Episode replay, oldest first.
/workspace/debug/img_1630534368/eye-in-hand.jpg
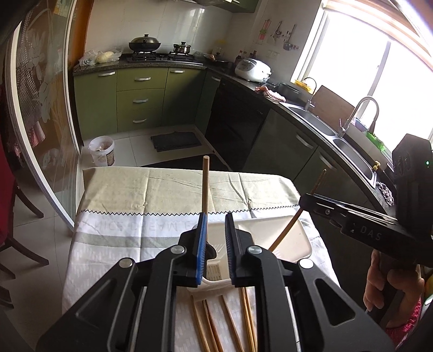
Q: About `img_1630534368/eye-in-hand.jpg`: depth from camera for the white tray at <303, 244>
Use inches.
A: 7.0
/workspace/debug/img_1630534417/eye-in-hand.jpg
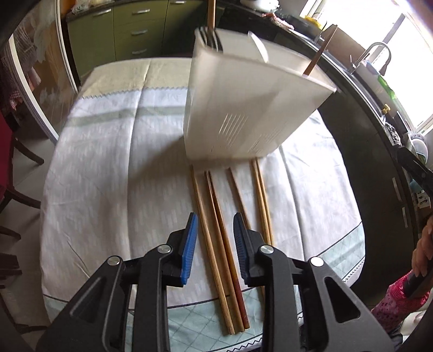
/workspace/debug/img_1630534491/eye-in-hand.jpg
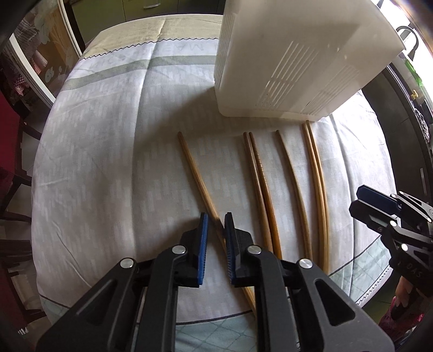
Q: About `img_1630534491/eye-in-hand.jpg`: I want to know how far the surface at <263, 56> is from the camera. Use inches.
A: 3.2
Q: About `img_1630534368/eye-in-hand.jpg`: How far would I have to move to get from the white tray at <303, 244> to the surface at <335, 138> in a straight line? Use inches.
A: 40.8
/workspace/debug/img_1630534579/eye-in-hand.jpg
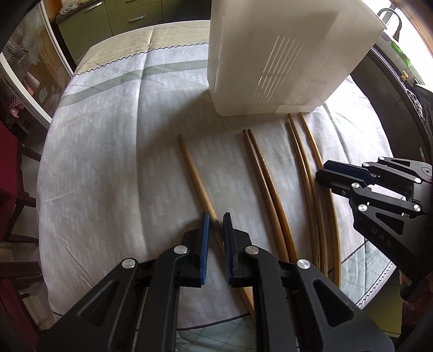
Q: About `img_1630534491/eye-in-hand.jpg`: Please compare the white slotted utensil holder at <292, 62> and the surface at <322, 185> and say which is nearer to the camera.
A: white slotted utensil holder at <292, 62>
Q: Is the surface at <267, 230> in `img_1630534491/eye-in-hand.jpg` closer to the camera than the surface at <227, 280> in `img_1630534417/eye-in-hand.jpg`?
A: yes
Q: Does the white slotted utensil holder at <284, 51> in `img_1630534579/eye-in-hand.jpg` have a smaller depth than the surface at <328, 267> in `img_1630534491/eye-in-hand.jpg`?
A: yes
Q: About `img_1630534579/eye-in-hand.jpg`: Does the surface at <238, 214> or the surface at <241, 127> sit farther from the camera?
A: surface at <241, 127>
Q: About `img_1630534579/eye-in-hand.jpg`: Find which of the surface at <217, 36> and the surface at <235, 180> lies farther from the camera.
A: surface at <235, 180>
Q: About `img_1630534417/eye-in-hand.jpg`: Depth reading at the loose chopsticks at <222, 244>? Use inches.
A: 7.5
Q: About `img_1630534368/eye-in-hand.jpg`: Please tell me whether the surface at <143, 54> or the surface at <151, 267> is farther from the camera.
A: surface at <143, 54>
